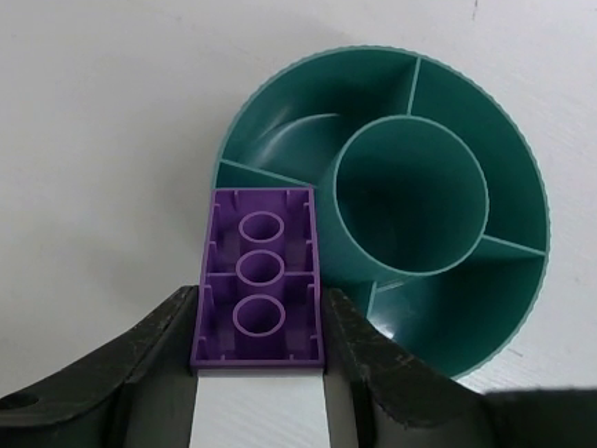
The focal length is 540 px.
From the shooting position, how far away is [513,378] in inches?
12.62

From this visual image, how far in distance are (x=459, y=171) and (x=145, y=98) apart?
0.186 metres

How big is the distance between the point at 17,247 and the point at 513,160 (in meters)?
0.253

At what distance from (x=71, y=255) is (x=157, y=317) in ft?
0.629

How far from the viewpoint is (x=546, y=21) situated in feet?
1.252

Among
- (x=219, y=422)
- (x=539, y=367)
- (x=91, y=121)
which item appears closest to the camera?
(x=219, y=422)

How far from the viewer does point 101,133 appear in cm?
30.3

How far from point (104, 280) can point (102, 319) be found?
0.81 inches

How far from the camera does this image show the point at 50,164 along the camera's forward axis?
29.3cm

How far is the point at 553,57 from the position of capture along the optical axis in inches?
14.82

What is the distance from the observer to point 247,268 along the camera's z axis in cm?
14.5

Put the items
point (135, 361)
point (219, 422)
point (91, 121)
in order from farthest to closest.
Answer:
point (91, 121), point (219, 422), point (135, 361)

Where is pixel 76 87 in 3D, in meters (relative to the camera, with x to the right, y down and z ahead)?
(-0.127, -0.078, 0.305)

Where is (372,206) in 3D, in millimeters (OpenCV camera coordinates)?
(41, -10, 299)

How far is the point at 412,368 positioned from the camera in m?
0.088

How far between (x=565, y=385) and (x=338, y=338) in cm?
28.2

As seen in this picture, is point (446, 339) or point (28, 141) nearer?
point (446, 339)

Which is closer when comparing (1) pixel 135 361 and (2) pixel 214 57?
(1) pixel 135 361

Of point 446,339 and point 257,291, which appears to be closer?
point 257,291

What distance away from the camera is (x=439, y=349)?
25.5 cm

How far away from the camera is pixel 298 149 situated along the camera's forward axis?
0.303m

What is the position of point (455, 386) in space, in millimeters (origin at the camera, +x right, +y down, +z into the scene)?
(23, 24, 79)

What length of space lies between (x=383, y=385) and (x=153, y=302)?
0.229 m
